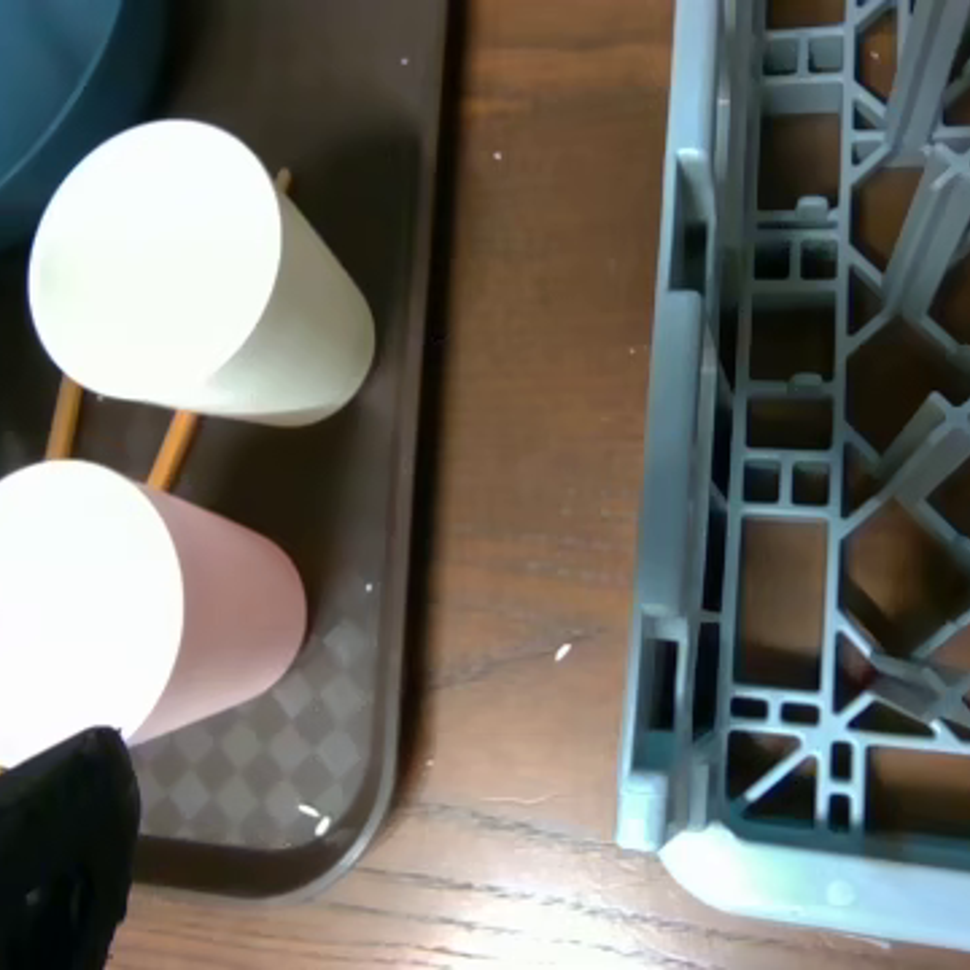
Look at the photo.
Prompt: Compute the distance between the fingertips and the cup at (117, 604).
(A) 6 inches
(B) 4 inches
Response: (A) 6 inches

